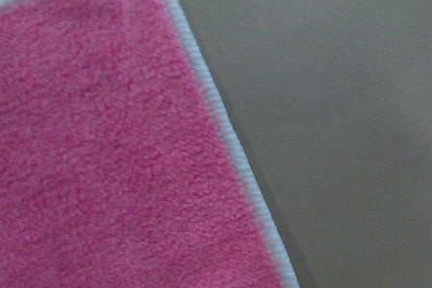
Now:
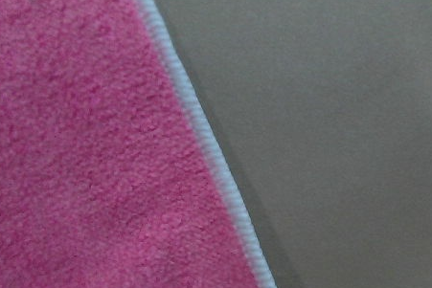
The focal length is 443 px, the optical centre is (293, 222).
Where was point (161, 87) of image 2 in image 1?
[217, 156]
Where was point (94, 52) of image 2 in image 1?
[157, 123]
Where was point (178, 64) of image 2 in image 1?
[233, 135]
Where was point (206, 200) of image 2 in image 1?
[255, 259]
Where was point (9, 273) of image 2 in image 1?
out of view
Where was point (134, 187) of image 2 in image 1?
[190, 246]
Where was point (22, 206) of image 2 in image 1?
[86, 261]
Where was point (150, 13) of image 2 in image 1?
[209, 89]
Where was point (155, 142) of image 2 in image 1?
[210, 205]
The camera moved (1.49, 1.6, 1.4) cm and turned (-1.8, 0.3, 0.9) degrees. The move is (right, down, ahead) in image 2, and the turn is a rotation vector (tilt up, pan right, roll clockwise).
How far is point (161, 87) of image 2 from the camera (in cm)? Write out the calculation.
Match in image 1: (217, 156)
Lens distortion: small
Without the rotation = (217, 156) rotated by (1.8, -0.3, -0.9) degrees = (213, 143)
Parallax in y = 143 - 87 = 56 px
Pixels from centre = 143 - 222 = -79 px
Depth = (focal length * move down - pixels from centre * move ahead) / parallax = (443 * 1.6 - (-79) * 1.4) / 56 = (708.8 - (-110.6)) / 56 = 819.4 / 56 = 14.6 cm
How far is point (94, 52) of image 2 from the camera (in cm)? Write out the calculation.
Match in image 1: (157, 123)
Lens distortion: small
Without the rotation = (157, 123) rotated by (1.8, -0.3, -0.9) degrees = (152, 110)
Parallax in x = 152 - 94 = 58 px
Pixels from centre = 152 - 293 = -141 px
Depth = (focal length * move right - pixels from centre * move ahead) / parallax = (443 * 1.49 - (-141) * 1.4) / 58 = (660.07 - (-197.4)) / 58 = 857.47 / 58 = 14.8 cm
